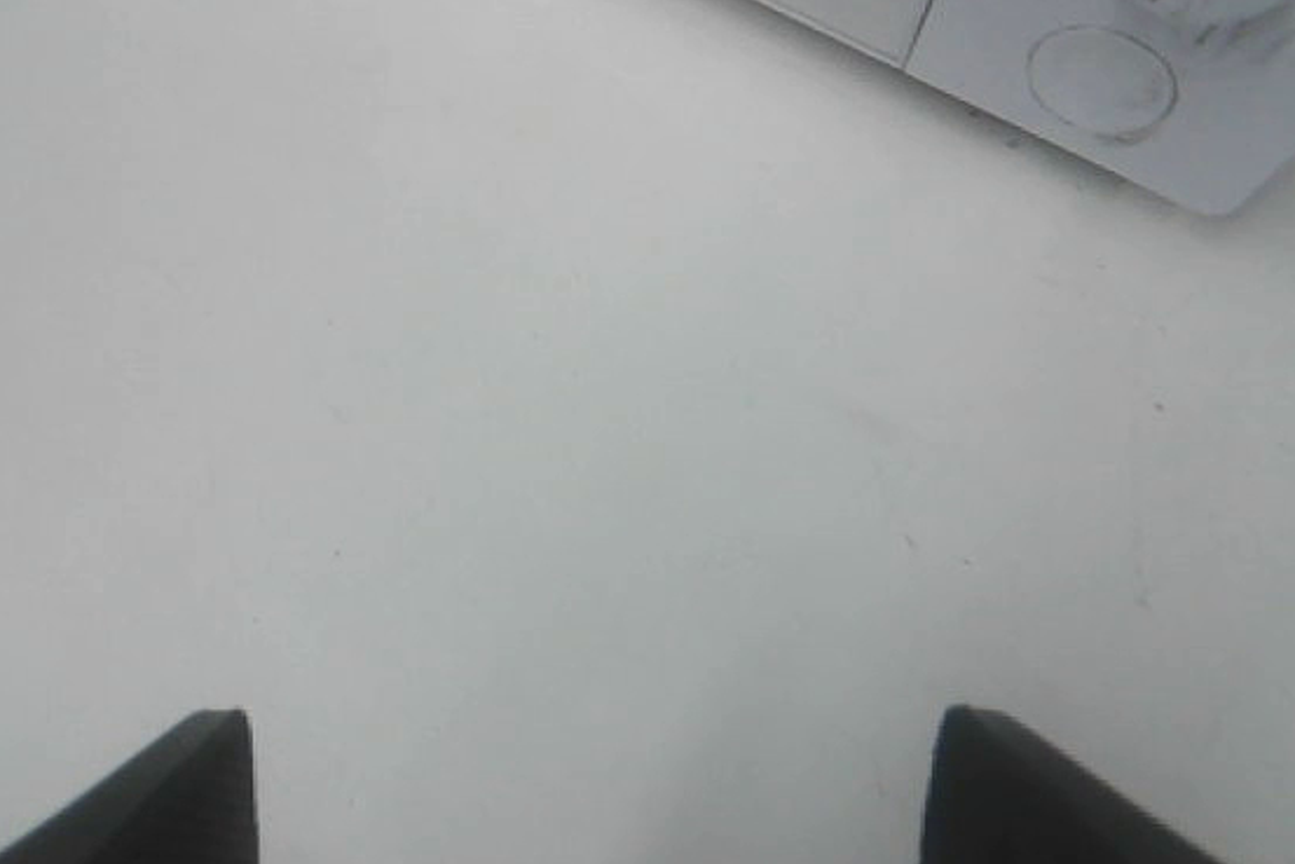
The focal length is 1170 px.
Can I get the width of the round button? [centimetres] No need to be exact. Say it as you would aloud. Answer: four centimetres
